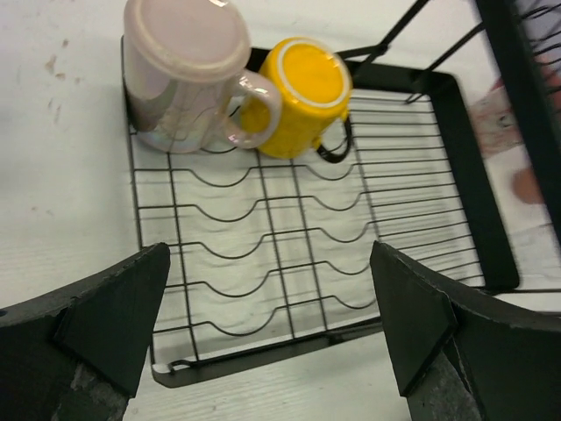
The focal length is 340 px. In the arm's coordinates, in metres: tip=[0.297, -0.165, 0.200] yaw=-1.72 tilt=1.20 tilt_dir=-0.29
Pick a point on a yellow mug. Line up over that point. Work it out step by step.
Yellow mug: at (310, 76)
Going straight down, the gripper lands at: (203, 302)
Offset right in the picture ≈ 0.061 m
Offset up in the picture ≈ 0.184 m
Picture right, in the arm's axes = (cos(yaw), sin(yaw)) = (cos(-1.72), sin(-1.72)) = (-0.149, -0.989)
Picture up, in the arm's axes = (-sin(yaw), cos(yaw)) = (0.989, -0.149)
Move = offset right * picture right + offset up * picture up = 0.061 * (-0.149, -0.989) + 0.184 * (0.989, -0.149) = (0.173, -0.088) m
Goal = tip + move = (0.297, -0.165) + (0.173, -0.088) = (0.470, -0.253) m
Length of the move = sqrt(0.173^2 + (-0.088)^2) = 0.194 m
Lined up already (within 0.02 m)? 0.194 >= 0.02, so no
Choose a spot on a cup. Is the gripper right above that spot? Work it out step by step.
Cup: at (186, 48)
Going straight down, the gripper lands at: (203, 302)
Offset right in the picture ≈ -0.044 m
Offset up in the picture ≈ 0.148 m
Picture right, in the arm's axes = (cos(yaw), sin(yaw)) = (cos(-1.72), sin(-1.72)) = (-0.149, -0.989)
Picture up, in the arm's axes = (-sin(yaw), cos(yaw)) = (0.989, -0.149)
Move = offset right * picture right + offset up * picture up = -0.044 * (-0.149, -0.989) + 0.148 * (0.989, -0.149) = (0.153, 0.021) m
Goal = tip + move = (0.297, -0.165) + (0.153, 0.021) = (0.450, -0.144) m
Length of the move = sqrt(0.153^2 + 0.021^2) = 0.154 m
Lined up (within 0.02 m)? 0.154 >= 0.02, so no
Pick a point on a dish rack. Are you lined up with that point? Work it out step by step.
Dish rack: at (269, 237)
Going straight down, the gripper lands at: (203, 302)
Offset right in the picture ≈ 0.063 m
Offset up in the picture ≈ 0.068 m
Picture right, in the arm's axes = (cos(yaw), sin(yaw)) = (cos(-1.72), sin(-1.72)) = (-0.149, -0.989)
Picture up, in the arm's axes = (-sin(yaw), cos(yaw)) = (0.989, -0.149)
Move = offset right * picture right + offset up * picture up = 0.063 * (-0.149, -0.989) + 0.068 * (0.989, -0.149) = (0.058, -0.072) m
Goal = tip + move = (0.297, -0.165) + (0.058, -0.072) = (0.355, -0.237) m
Length of the move = sqrt(0.058^2 + (-0.072)^2) = 0.092 m
Lined up (within 0.02 m)? 0.092 >= 0.02, so no
